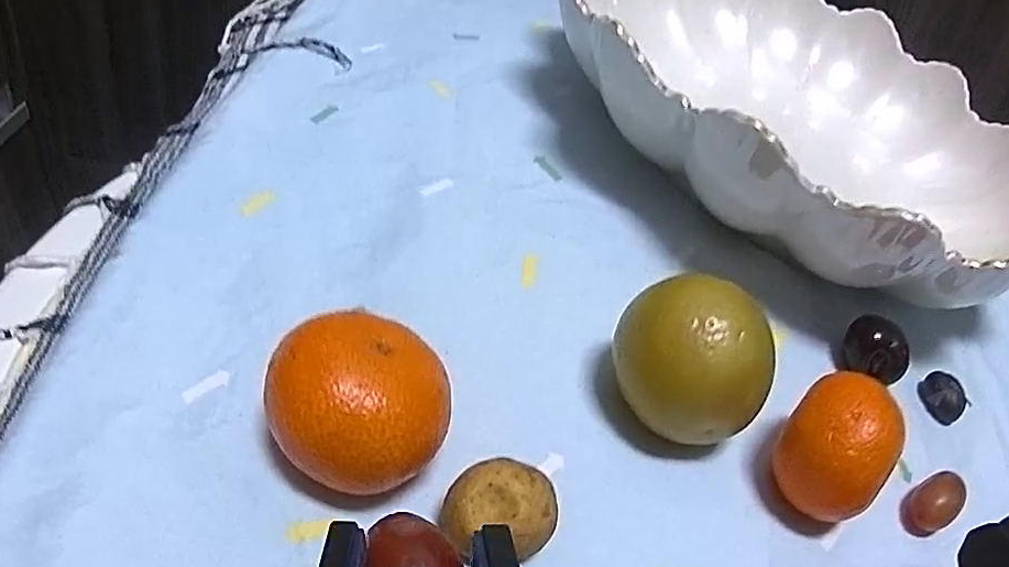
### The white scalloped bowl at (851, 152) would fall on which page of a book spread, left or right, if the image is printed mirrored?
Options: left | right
left

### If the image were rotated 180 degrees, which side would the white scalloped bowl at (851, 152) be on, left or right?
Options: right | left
left

